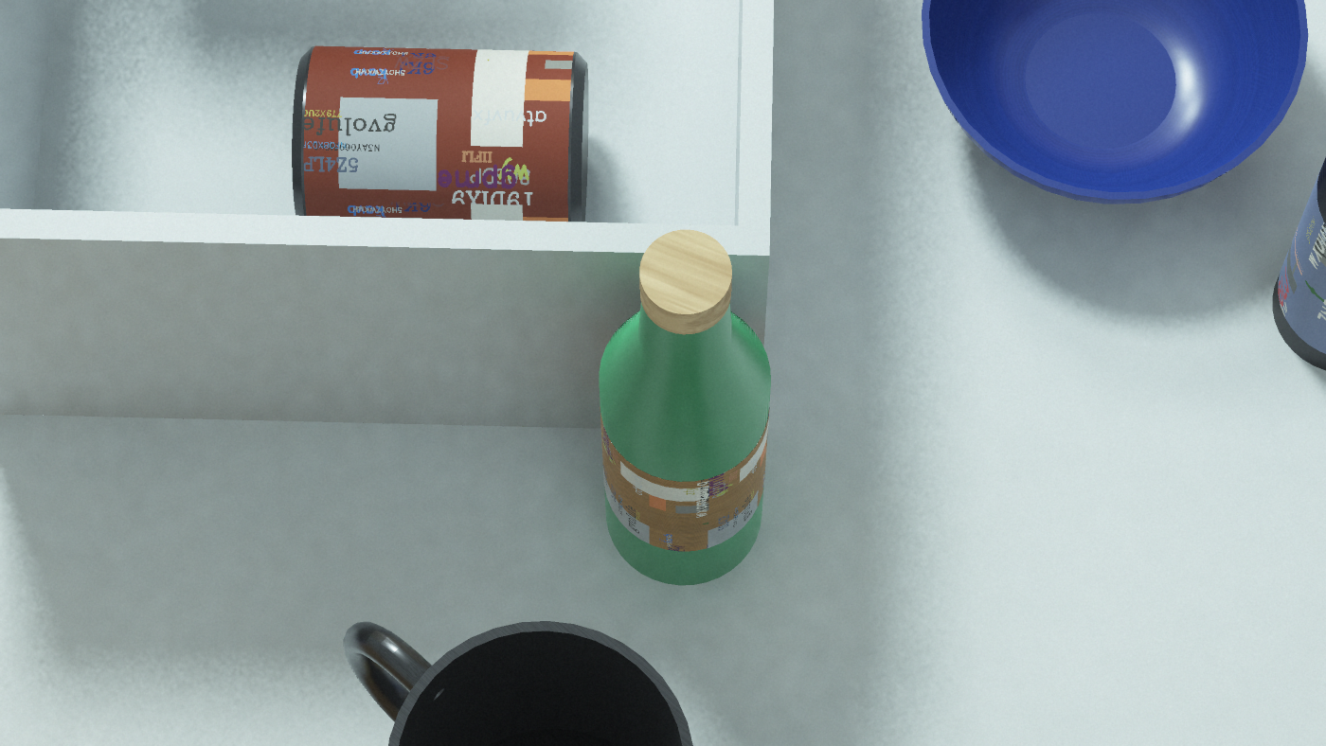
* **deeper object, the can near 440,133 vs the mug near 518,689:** The can.
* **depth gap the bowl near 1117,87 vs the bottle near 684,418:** 0.22 m.
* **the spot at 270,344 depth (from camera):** 1.31 m.
